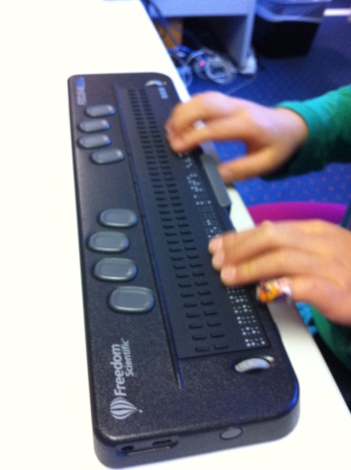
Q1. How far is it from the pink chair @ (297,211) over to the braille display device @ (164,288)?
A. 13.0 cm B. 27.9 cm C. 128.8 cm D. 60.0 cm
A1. B.

